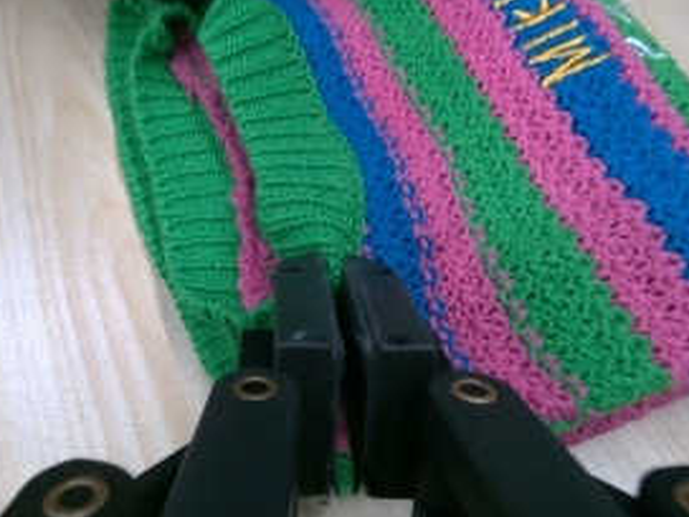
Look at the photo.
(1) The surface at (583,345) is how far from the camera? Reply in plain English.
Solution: The surface at (583,345) sits 9.6 centimetres from the camera.
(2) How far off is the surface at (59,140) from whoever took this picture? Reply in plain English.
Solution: In this image, the depth of the surface at (59,140) is roughly 13.9 centimetres.
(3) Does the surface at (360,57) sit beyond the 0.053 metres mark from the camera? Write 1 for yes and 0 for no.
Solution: 1
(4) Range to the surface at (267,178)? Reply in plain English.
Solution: The distance from the camera to the surface at (267,178) is 10.5 centimetres.
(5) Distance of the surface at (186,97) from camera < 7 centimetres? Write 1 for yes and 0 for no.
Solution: 0
